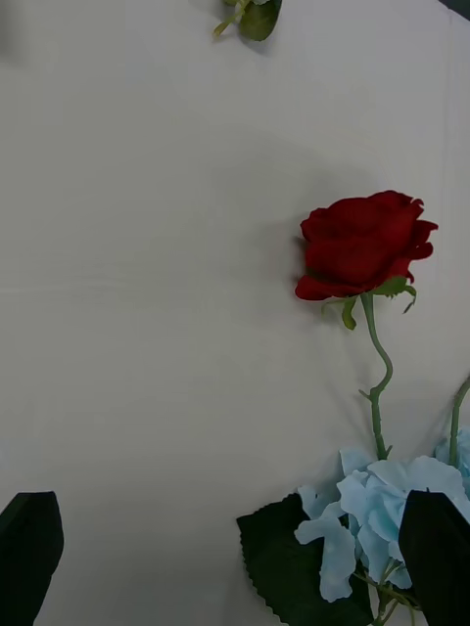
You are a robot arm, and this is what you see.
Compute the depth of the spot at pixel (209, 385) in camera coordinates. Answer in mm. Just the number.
250
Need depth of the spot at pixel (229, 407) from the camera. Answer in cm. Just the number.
25.7
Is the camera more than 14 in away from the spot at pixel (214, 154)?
no
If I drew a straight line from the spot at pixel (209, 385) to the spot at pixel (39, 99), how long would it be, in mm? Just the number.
192
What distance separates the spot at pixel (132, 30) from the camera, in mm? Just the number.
229
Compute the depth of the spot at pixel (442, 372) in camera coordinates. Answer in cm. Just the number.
34.8
